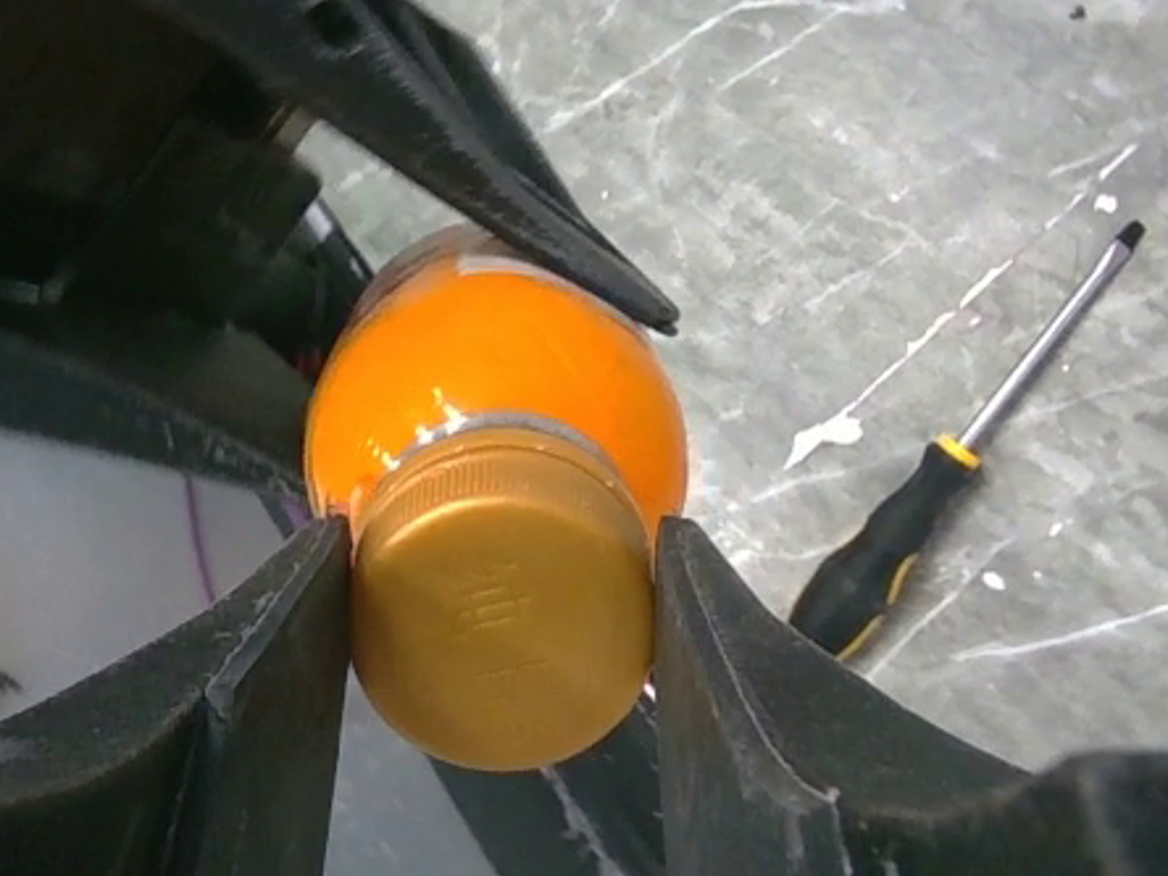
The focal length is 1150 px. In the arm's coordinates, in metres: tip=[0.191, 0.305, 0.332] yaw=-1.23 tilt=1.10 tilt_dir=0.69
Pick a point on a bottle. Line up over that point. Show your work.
Bottle: at (498, 443)
Spot straight below the gripper: (502, 535)
Gap right in the image ≈ 0.004 m
Gap up in the image ≈ 0.011 m
Image right, in the arm's axes = (cos(yaw), sin(yaw)) = (cos(-1.23), sin(-1.23)) = (0.334, -0.942)
Image up, in the arm's axes = (-sin(yaw), cos(yaw)) = (0.942, 0.334)
Move = gap right · image right + gap up · image up = 0.004 · (0.334, -0.942) + 0.011 · (0.942, 0.334) = (0.012, 0.000) m
New position = tip + move = (0.191, 0.305) + (0.012, 0.000) = (0.203, 0.305) m
Distance to move = √(0.012² + 0.000²) = 0.012 m
Lined up already (within 0.02 m)? 0.012 < 0.02, so yes
